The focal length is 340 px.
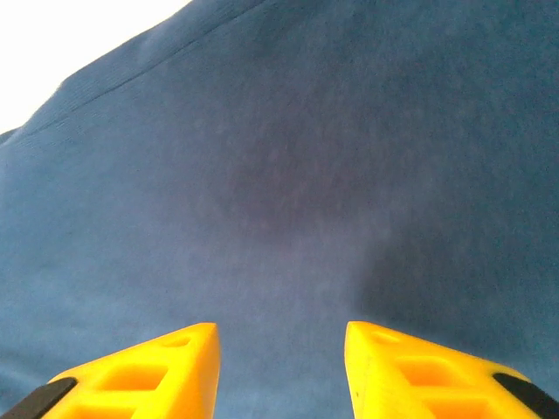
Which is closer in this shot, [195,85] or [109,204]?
[195,85]

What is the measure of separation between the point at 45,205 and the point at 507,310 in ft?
0.589

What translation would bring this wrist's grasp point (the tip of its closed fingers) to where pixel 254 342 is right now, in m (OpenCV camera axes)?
(-0.009, 0.013, 0.031)

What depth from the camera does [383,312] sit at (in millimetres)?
99

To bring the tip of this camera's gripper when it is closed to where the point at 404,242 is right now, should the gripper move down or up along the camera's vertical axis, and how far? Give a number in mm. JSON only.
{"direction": "up", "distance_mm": 27}

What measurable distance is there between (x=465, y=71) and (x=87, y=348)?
0.208 m

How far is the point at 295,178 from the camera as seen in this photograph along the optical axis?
9.8cm

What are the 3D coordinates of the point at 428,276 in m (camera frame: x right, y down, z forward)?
(0.041, 0.017, 0.090)

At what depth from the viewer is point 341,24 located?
8.1cm

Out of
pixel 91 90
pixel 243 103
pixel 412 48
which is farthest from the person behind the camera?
pixel 91 90

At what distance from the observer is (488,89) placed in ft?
0.238

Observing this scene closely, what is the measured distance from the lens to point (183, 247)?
12.5 centimetres

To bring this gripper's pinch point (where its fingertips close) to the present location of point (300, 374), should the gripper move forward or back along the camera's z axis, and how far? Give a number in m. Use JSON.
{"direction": "forward", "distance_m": 0.027}

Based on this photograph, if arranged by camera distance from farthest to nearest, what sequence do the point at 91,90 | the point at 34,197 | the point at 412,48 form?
the point at 34,197 → the point at 91,90 → the point at 412,48

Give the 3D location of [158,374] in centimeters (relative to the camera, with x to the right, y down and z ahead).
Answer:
(-2.4, 3.4, 7.1)

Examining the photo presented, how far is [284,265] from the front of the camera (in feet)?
0.354

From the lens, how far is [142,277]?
14.2 cm

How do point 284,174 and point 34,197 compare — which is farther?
point 34,197

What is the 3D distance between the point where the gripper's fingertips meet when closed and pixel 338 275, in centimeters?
2.5

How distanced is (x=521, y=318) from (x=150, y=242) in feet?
0.393

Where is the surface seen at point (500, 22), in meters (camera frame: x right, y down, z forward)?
(0.046, -0.038, 0.069)

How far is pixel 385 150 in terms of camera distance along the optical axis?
0.280 ft

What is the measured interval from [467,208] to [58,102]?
0.143 metres

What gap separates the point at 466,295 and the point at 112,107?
12.4 centimetres

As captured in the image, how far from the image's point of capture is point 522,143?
0.239ft
